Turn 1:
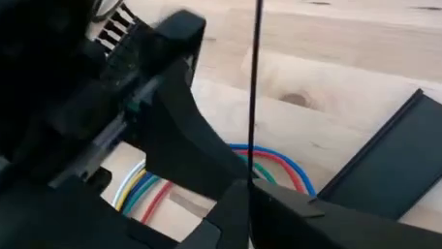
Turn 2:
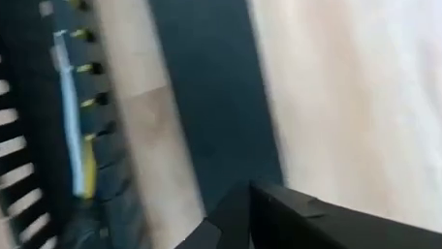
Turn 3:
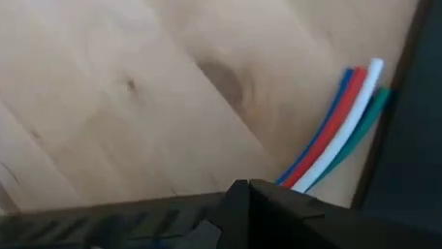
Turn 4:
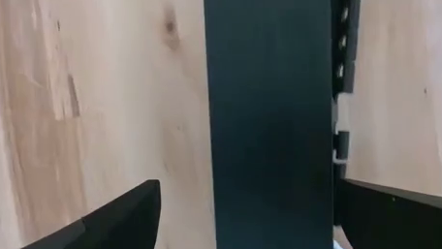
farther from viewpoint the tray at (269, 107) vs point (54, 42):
point (54, 42)
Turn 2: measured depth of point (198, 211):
0.185 m
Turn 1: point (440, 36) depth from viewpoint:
0.241 m
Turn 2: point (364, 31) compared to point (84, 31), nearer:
point (84, 31)
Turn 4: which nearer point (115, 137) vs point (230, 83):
point (230, 83)
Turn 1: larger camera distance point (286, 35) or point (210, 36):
point (210, 36)
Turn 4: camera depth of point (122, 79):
0.194 m
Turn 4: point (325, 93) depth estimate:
0.097 m
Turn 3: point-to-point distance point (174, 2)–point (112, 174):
0.085 m
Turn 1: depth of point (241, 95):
0.315 m
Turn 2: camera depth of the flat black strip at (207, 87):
0.174 m
